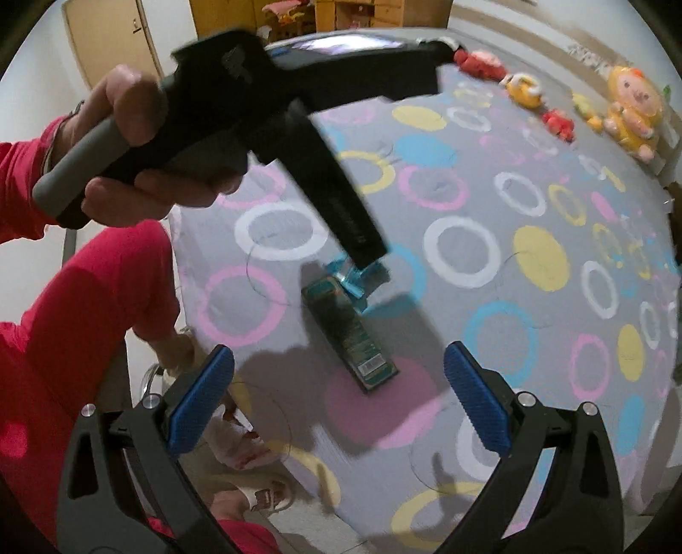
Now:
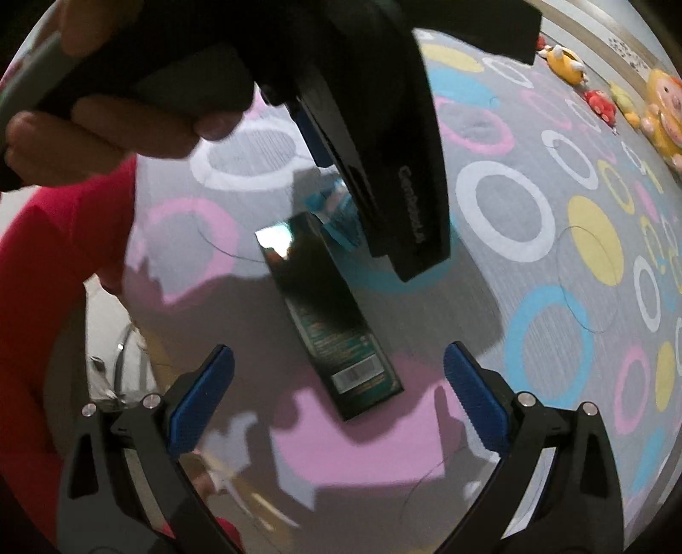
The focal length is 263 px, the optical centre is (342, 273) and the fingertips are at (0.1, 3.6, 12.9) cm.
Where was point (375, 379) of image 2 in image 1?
[382, 367]
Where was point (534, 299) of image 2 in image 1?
[483, 312]
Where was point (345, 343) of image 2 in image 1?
[361, 348]
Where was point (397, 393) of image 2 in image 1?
[395, 374]
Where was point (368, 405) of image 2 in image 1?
[379, 383]
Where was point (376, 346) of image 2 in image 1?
[379, 348]
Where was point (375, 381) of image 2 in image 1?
[382, 368]
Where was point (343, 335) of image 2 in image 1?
[360, 344]
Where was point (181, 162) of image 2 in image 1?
[228, 235]
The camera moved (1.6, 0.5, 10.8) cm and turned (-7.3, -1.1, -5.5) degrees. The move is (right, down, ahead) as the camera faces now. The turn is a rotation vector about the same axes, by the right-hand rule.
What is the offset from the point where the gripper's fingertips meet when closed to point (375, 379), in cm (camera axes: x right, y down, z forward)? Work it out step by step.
Same point in image 1: (382, 367)
Lens distortion: small
Without the rotation = (382, 367) rotated by (7.3, 1.1, 5.5) degrees = (378, 334)
Parallax in y = 334 - 379 = -45 px
Pixels from centre = 334 - 273 = 61 px
Depth = (focal length · move down - pixels from centre · move ahead) / parallax = (263 · 0.5 - 61 · 10.8) / (-45) = (131.5 - 658.8) / (-45) = -527.3 / (-45) = 11.7 cm
Right of the camera ≈ 1.6 cm
Down from the camera ≈ 5.1 cm
From the fingertips = (right, down, depth) - fingertips = (1.6, 5.1, 11.7) - (0.1, 3.6, 12.9) = (1.5, 1.5, -1.2) cm
Between the fingers? maybe
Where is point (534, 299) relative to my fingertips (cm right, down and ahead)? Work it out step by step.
Same point in image 1: (483, 312)
Lens distortion: too large to triangulate
Depth ≈ 16.0 cm
Right of the camera ≈ 14.6 cm
Down from the camera ≈ 2.0 cm
From the fingertips = (right, down, depth) - fingertips = (14.6, 2.0, 16.0) - (0.1, 3.6, 12.9) = (14.5, -1.6, 3.1) cm
Between the fingers? no
